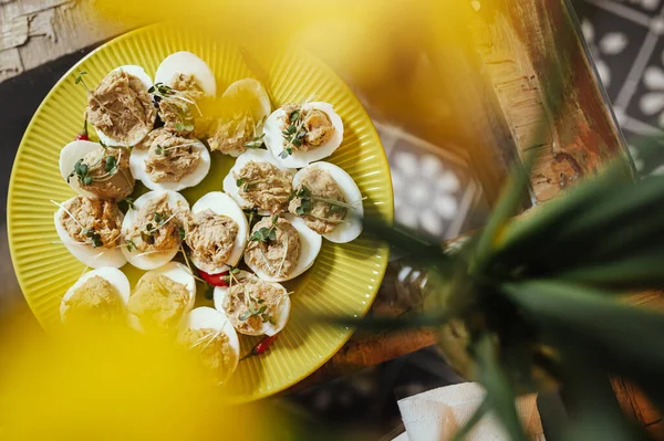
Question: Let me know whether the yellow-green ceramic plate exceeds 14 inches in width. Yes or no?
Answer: No

